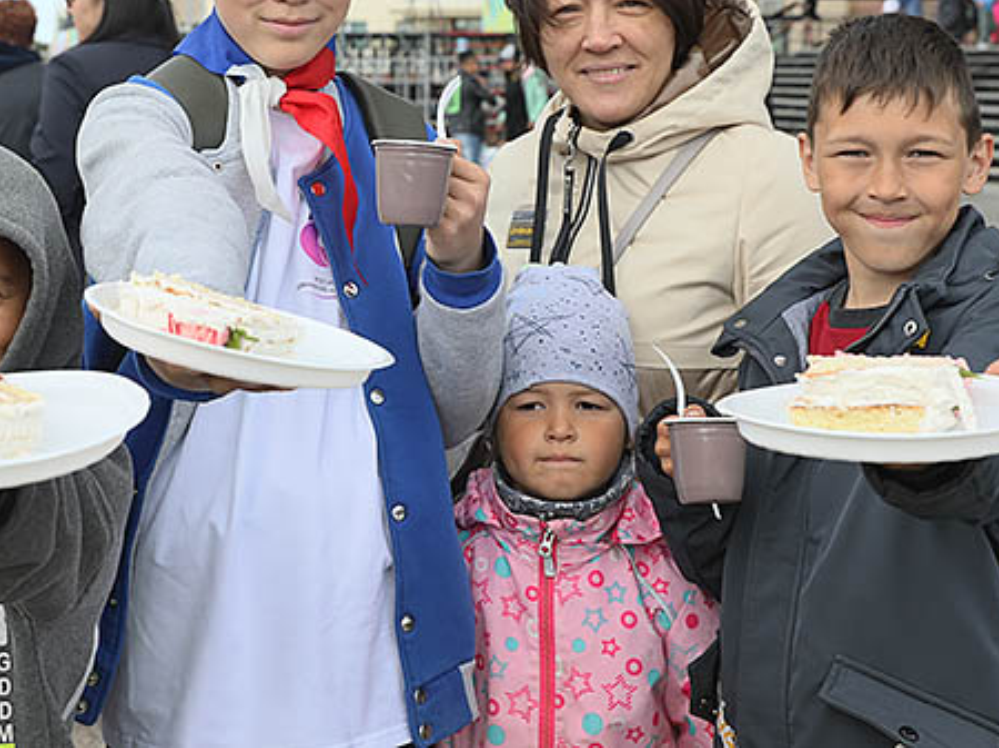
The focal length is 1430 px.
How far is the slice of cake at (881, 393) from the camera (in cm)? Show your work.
Opposite edges: (793, 397), (973, 405)
True span ≈ 24.2 cm
Apparent span = √((973 - 793)² + (405 - 397)²) = 180 px
Depth = focal length · true span / apparent span = 1430 · 24.2 / 180 = 192.3 cm
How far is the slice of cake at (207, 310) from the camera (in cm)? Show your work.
Opposite edges: (118, 292), (297, 340)
True span ≈ 23.4 cm
Apparent span = √((297 - 118)² + (340 - 292)²) = 185 px
Depth = focal length · true span / apparent span = 1430 · 23.4 / 185 = 180.9 cm
